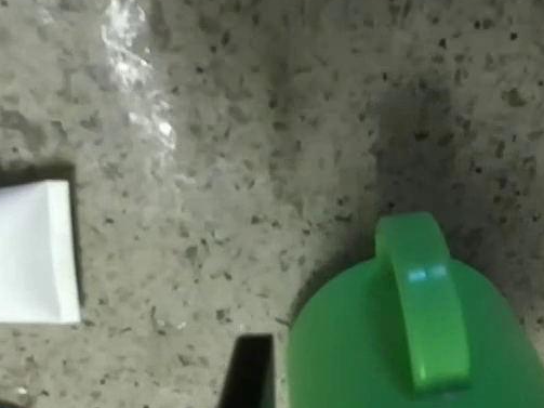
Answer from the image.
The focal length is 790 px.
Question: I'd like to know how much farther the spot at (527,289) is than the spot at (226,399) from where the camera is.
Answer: 11.6 centimetres

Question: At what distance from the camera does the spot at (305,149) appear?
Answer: 21.9 centimetres

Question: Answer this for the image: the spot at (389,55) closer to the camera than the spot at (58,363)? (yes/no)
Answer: yes

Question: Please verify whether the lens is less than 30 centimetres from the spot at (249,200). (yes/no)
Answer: yes

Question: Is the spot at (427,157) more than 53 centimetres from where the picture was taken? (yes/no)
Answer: no

